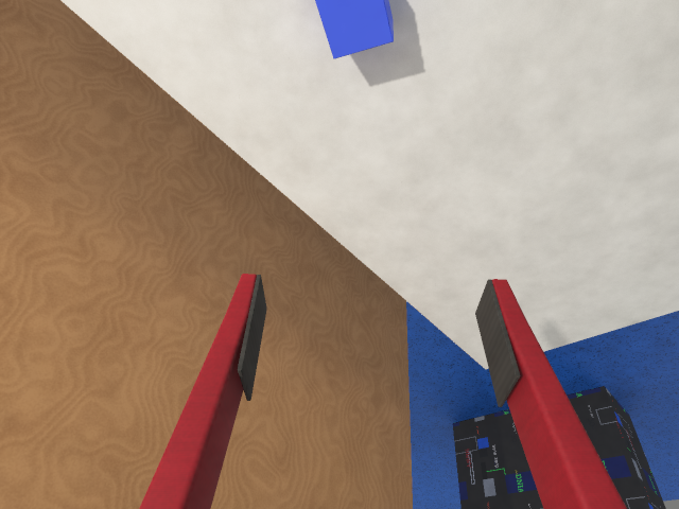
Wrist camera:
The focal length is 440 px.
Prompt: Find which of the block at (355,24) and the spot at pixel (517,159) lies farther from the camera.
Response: spot at pixel (517,159)

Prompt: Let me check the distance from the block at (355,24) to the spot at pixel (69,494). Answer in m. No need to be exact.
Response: 0.49

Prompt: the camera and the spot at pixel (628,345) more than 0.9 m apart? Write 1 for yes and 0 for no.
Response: 1

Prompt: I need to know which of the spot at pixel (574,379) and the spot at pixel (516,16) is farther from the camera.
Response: spot at pixel (574,379)

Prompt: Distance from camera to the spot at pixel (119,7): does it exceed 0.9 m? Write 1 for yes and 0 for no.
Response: 0

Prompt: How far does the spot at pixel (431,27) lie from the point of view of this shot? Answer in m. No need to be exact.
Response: 0.40

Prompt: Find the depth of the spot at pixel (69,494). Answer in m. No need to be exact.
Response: 0.40

